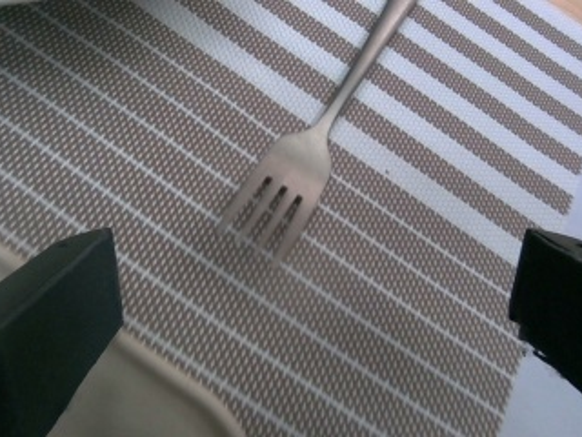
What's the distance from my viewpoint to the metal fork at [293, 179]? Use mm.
132 mm.
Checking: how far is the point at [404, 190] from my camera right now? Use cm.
14.5 cm.
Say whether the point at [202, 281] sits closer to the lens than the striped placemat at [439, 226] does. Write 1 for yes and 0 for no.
1
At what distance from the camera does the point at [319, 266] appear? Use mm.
126 mm.
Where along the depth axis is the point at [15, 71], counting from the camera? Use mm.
120 mm.
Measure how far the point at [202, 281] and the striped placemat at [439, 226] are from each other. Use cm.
8.6 cm.
